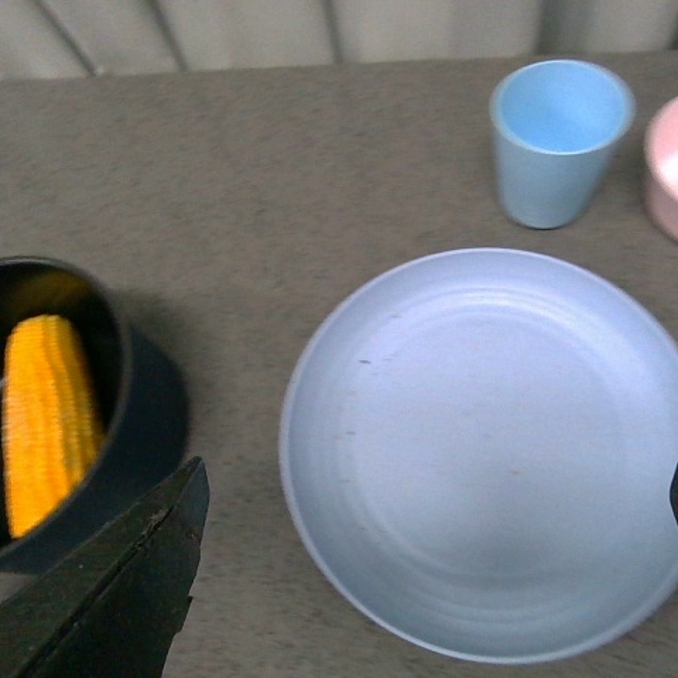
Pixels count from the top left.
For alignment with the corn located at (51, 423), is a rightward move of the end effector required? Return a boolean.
False
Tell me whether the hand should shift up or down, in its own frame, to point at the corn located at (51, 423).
down
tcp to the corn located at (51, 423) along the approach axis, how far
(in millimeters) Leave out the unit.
173
